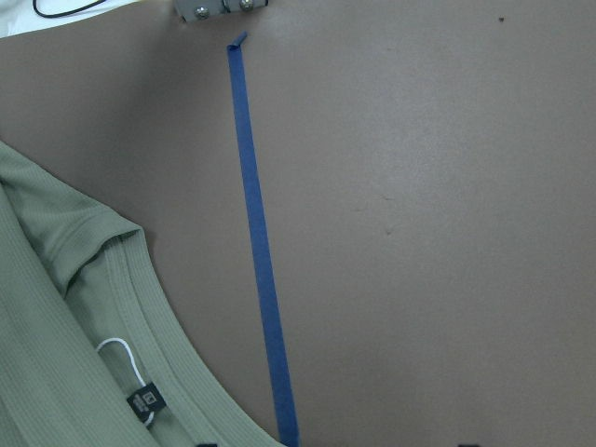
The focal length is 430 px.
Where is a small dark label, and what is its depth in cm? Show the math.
Location: (145, 400)
Endpoints: (138, 389), (152, 411)
Size in the image = sqrt((152 - 138)^2 + (411 - 389)^2) = 26 px
Physical size: about 1.3 cm
Depth = focal length * physical size / size in the image = 430 * 1.3 / 26 = 21.5 cm
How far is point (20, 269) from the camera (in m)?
0.258
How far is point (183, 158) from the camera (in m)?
0.277
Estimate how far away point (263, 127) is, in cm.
28.0
